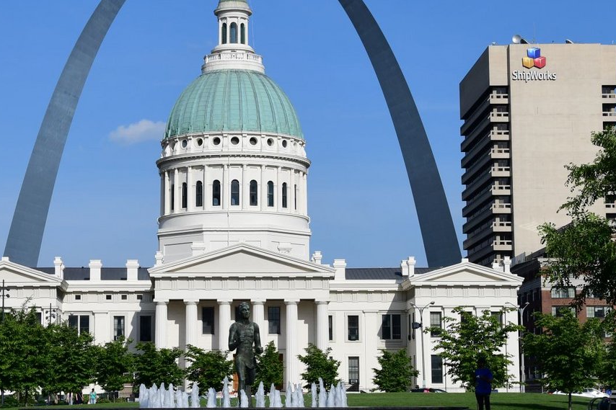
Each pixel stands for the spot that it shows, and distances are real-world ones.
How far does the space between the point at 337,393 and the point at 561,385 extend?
20135 mm

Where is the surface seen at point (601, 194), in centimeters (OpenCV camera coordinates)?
(1076, -38, 4761)

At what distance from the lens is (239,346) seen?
47820 mm

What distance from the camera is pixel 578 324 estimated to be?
70.5 m

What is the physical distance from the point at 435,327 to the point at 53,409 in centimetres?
3694

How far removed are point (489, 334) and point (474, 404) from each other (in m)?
10.2

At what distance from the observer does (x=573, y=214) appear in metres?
49.9

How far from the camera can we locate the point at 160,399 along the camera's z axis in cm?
5128

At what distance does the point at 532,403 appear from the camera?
68980 mm

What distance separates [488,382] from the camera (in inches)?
1819

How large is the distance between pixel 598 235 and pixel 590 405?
6.83 metres

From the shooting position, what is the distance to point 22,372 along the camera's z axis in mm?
76022

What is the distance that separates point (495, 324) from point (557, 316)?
4085 mm

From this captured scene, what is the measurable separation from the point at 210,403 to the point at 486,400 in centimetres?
2244

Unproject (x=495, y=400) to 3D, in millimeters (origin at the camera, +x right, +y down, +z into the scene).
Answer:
(10505, 10986, 72743)

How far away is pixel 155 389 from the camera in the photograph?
51.3 m

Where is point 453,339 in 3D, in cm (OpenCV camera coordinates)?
(875, 809, 7818)

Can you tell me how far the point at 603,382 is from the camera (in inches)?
2634
